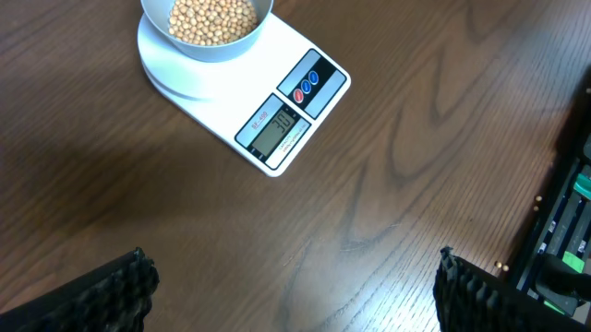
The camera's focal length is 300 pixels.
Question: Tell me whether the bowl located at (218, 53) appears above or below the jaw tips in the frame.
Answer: Above.

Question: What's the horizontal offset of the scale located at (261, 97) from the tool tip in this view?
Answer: 3.8 cm to the left.

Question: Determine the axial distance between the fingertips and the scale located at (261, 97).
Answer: 25.1 cm.

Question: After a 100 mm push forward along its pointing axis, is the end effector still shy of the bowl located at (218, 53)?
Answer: Yes.

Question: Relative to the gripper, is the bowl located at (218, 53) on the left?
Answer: Yes.

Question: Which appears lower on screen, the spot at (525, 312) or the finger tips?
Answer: The spot at (525, 312).

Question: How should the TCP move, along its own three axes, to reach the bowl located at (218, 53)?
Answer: 7.3 cm to the left, 4.4 cm up, 22.4 cm forward.

